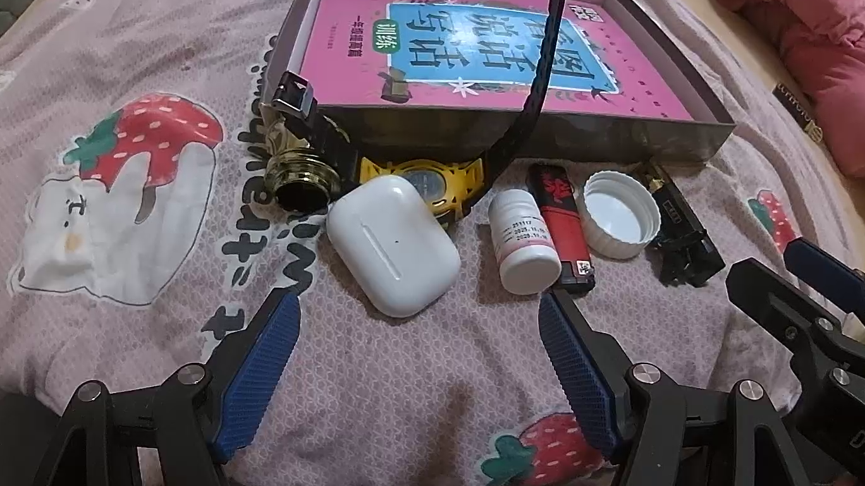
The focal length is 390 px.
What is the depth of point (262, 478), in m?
0.123
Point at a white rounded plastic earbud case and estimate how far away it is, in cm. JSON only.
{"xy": [393, 246], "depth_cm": 16.0}
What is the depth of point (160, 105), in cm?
20.8
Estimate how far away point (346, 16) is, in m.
0.286
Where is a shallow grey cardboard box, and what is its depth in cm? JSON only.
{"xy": [619, 136], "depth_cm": 20.4}
